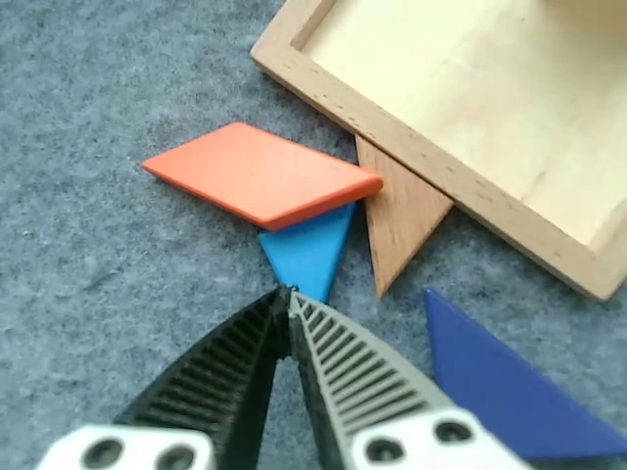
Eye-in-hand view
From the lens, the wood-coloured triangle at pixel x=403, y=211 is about 12.0 cm away.
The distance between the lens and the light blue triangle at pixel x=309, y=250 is 12.5 cm.
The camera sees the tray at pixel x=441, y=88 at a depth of 12.7 cm.
